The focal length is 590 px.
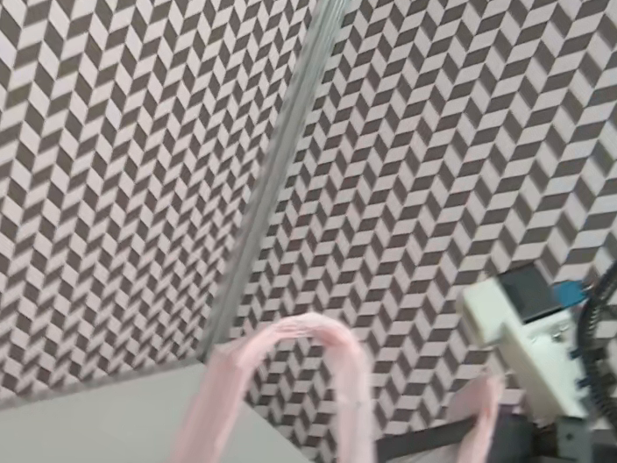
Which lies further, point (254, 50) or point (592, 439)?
point (254, 50)

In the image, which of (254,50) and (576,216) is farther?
(254,50)

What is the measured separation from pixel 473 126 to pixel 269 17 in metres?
0.291

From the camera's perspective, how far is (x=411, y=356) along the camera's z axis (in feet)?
2.794

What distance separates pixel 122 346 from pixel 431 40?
0.585 m

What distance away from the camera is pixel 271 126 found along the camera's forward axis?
2.986 ft

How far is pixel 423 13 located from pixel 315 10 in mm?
148

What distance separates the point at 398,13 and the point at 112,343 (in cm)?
58.9

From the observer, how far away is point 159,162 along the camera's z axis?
2.461 ft

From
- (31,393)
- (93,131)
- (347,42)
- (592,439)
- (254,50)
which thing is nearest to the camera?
(592,439)

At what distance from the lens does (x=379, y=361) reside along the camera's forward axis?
0.873 metres

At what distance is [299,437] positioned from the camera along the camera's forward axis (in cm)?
93.9

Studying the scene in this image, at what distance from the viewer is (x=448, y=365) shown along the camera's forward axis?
0.827 m

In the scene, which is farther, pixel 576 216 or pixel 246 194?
pixel 246 194

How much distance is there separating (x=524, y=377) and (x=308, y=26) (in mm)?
641

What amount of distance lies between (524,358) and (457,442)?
59 mm

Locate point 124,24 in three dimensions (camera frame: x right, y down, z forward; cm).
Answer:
(-19.9, -21.2, 61.3)

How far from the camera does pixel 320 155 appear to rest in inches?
35.77

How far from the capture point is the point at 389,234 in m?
0.861

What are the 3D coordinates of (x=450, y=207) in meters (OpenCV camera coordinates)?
(0.174, -0.031, 0.819)

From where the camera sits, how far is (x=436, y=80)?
2.690ft

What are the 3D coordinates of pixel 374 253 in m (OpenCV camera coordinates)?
(0.085, 0.029, 0.873)

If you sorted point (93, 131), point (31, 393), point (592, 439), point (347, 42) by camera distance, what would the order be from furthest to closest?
point (347, 42) > point (31, 393) > point (93, 131) > point (592, 439)
